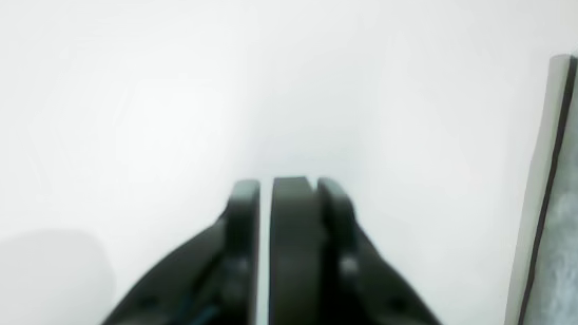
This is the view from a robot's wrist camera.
For this image, determine the depth of point 495,205. Report lengths in m. Answer: 0.227
Depth to point 57,126, please. Report lengths in m. Answer: 0.151
Looking at this photo, would you say point 43,78 is nearer to the camera than point 519,197? Answer: Yep
What's the distance between point 495,205 and point 397,255? Report lengths in m. Answer: 0.053
How far away from the viewer does point 528,32 sit? Report lengths in m. Answer: 0.242
How much distance lies between point 519,197 and point 528,32, point to point? Report lengths in m. Answer: 0.068
Report the depth value at point 60,104. Report lengths in m. Answer: 0.152
